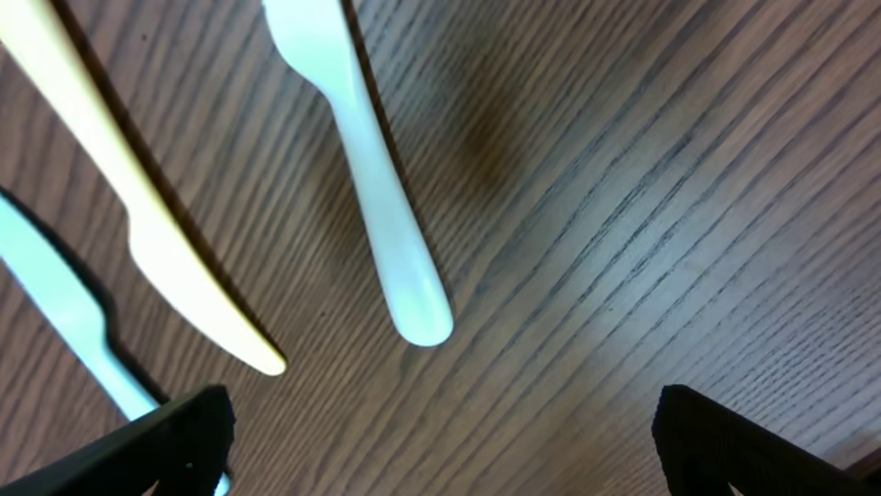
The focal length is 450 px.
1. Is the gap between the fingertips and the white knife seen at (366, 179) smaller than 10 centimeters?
Yes
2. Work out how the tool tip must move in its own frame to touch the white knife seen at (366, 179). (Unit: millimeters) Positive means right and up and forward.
[-22, 31, 66]
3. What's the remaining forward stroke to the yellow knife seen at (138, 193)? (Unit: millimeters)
67
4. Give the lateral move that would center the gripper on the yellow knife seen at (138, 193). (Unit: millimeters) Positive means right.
-98
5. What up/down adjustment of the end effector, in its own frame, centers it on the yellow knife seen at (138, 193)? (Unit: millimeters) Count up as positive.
26
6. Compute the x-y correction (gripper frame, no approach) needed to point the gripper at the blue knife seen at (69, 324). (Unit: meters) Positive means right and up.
[-0.142, -0.027]
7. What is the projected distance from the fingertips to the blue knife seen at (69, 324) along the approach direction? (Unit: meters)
0.070
